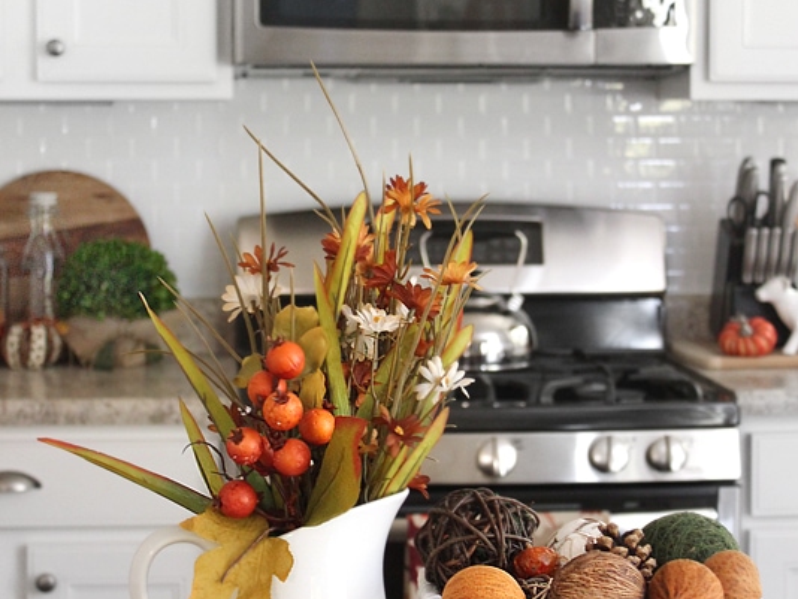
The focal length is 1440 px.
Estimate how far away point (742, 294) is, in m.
2.947
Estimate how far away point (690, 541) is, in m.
0.992
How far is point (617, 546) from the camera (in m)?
0.969
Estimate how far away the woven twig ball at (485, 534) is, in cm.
99.2
